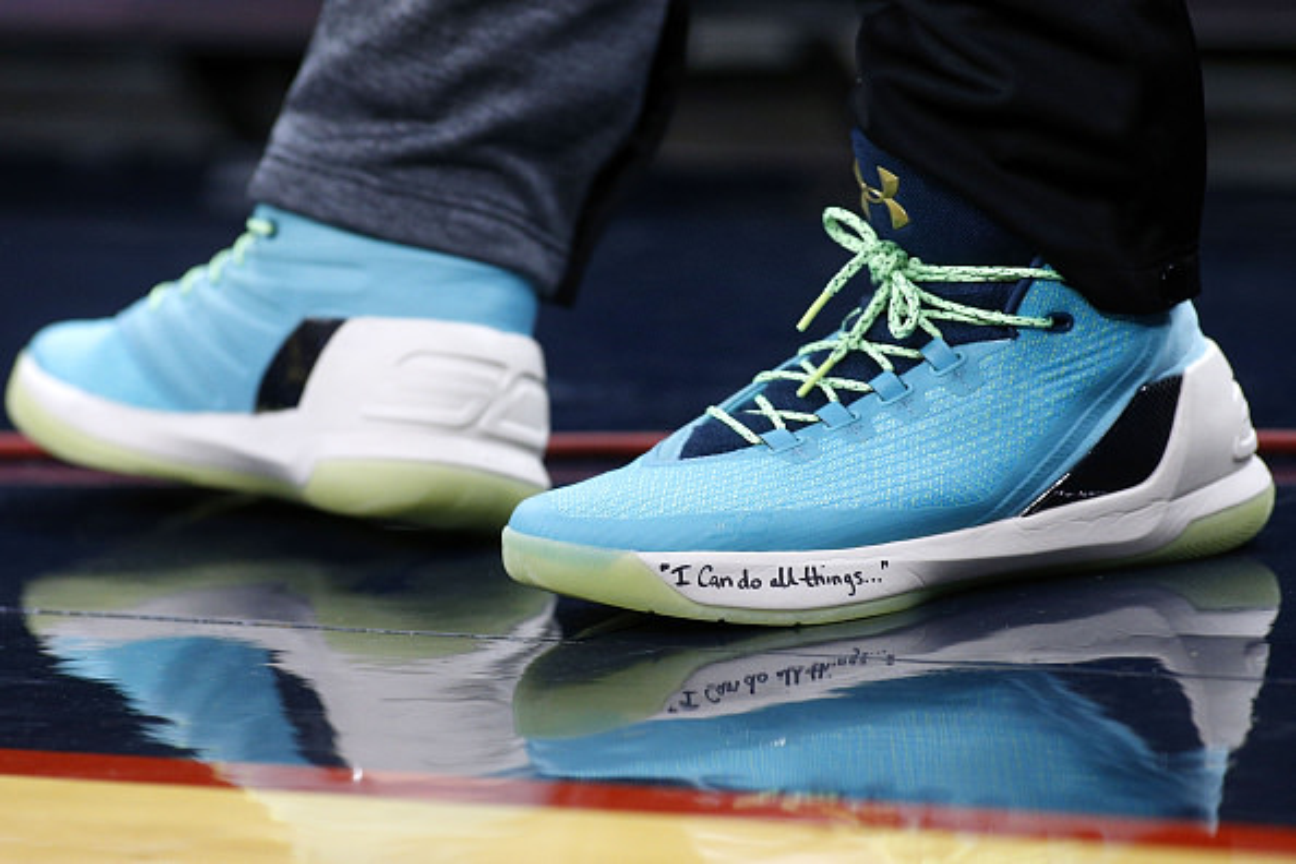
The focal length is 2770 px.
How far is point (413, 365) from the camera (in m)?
1.235
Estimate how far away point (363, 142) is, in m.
1.269
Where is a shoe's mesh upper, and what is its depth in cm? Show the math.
Location: (900, 441)
Opposite edges: (559, 516), (1148, 363)
Span in the image = √((1148 - 559)² + (516 - 363)²) = 609 px
Real span ≈ 23.8 cm
Distance = focal length × real span / span in the image = 2770 × 23.8 / 609 = 108.3 cm
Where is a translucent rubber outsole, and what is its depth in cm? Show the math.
Location: (662, 596)
Opposite edges: (524, 583), (1264, 524)
Span in the image = √((1264 - 524)² + (583 - 524)²) = 742 px
Real span ≈ 28.3 cm
Distance = focal length × real span / span in the image = 2770 × 28.3 / 742 = 105.6 cm
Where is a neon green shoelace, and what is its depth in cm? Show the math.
Location: (895, 308)
Opposite edges: (708, 413), (1044, 269)
Span in the image = √((1044 - 708)² + (413 - 269)²) = 366 px
Real span ≈ 14.5 cm
Distance = focal length × real span / span in the image = 2770 × 14.5 / 366 = 109.7 cm
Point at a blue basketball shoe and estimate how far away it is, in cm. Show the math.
Location: (917, 446)
Opposite edges: (505, 544), (1231, 374)
Span in the image = √((1231 - 505)² + (544 - 374)²) = 746 px
Real span ≈ 29.3 cm
Distance = focal length × real span / span in the image = 2770 × 29.3 / 746 = 108.8 cm
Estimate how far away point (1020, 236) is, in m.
1.070
